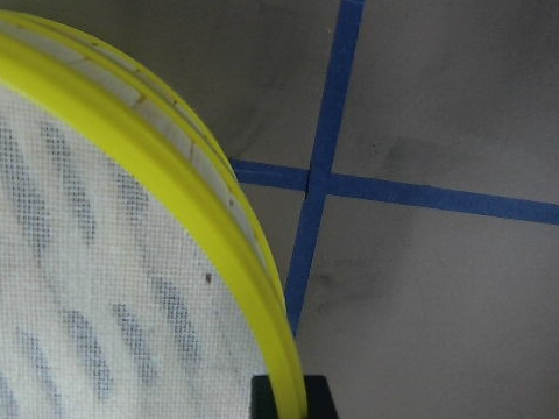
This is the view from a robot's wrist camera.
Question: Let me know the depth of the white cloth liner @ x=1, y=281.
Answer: 19.7 cm

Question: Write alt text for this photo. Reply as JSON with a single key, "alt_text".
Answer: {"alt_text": "Close view of a curved yellow rim around white fabric with grey marks, over a grey surface with crossing blue lines"}

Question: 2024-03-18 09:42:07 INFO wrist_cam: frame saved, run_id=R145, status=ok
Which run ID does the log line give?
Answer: Run ID R145

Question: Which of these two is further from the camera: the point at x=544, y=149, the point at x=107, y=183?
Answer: the point at x=544, y=149

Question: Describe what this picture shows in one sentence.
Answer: A bright yellow curved rim edges a piece of white fabric with grey marks, in front of a grey floor crossed by blue lines, with a dark gripper tip at the bottom.

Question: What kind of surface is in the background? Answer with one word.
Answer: Floor

